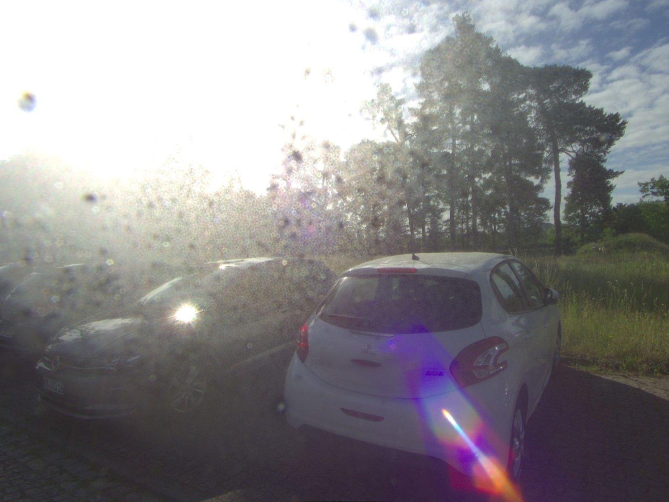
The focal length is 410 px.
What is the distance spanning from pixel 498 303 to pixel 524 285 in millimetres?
939

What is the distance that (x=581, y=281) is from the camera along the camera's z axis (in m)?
9.70

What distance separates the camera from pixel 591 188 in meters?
38.5

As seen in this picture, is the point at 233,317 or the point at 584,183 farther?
the point at 584,183

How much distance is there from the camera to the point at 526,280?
11.9 feet

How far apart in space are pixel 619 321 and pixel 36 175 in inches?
763

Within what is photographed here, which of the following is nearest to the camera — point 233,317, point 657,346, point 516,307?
point 516,307

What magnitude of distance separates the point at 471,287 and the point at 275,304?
2766mm

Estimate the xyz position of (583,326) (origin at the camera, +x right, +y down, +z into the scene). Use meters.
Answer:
(3.67, 1.07, 5.95)

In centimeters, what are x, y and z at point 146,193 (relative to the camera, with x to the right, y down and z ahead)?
(-846, -250, 1869)

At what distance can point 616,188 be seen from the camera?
3833 cm

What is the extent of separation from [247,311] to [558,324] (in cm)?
337

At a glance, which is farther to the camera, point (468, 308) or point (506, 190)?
point (506, 190)

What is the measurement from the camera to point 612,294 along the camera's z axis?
8.71 meters

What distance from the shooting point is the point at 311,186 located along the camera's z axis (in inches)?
2359

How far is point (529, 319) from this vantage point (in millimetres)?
3025

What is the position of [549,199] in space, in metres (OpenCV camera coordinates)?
(25.53, -5.84, 48.48)

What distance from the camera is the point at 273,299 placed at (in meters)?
4.93

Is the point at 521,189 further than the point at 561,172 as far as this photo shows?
Yes

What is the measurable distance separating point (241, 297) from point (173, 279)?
4.53ft

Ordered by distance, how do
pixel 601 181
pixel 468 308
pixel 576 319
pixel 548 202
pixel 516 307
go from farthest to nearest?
pixel 548 202 → pixel 601 181 → pixel 576 319 → pixel 516 307 → pixel 468 308

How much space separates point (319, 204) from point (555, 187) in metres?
33.4

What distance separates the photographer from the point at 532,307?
129 inches
